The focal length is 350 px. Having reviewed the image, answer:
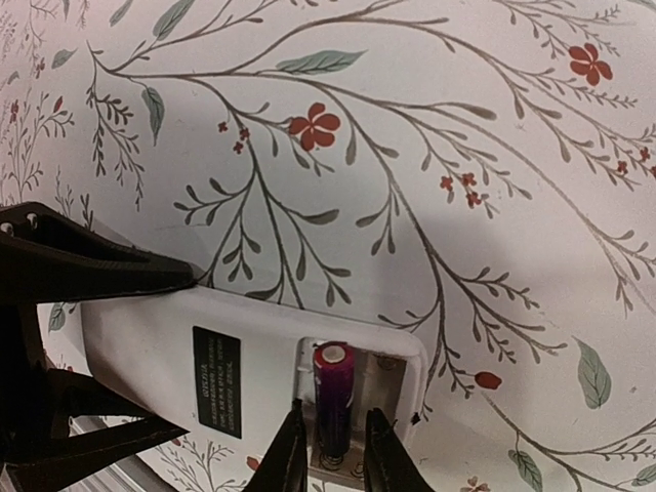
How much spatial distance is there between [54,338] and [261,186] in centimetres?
17.4

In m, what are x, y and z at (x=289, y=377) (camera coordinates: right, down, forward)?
(-0.011, 0.037, 0.091)

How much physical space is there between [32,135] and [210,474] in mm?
223

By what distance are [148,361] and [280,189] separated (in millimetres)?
74

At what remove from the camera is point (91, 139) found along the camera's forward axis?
137mm

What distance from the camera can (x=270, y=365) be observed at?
92mm

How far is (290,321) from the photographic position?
0.299 ft

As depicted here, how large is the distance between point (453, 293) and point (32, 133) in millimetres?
250

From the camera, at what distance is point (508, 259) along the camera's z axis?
8.8 cm

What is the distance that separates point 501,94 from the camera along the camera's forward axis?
8.5 centimetres

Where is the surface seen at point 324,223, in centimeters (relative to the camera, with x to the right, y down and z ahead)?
(-0.2, -0.6, 10.4)

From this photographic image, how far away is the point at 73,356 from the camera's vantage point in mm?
157

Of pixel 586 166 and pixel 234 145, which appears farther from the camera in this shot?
pixel 234 145

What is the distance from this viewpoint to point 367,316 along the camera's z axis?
0.334 feet

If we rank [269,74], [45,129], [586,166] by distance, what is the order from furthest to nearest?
1. [45,129]
2. [269,74]
3. [586,166]

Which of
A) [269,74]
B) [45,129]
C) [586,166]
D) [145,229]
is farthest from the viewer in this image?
[45,129]

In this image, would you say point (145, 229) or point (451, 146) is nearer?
point (451, 146)

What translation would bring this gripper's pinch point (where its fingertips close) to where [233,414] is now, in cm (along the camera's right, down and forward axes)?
(-3.1, 0.1, 0.4)

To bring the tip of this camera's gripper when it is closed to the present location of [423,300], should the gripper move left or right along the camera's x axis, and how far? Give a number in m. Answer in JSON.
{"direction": "right", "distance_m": 0.025}

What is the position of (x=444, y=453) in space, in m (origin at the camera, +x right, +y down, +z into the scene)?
(0.038, 0.069, 0.097)

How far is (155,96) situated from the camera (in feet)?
0.40

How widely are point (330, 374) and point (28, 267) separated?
0.09 m

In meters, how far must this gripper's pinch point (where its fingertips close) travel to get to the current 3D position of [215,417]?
0.04

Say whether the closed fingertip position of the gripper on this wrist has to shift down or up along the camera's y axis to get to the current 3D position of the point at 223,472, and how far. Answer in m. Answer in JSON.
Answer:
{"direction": "down", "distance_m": 0.048}

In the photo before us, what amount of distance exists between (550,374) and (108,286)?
13.3 cm

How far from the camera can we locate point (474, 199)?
9.0 cm
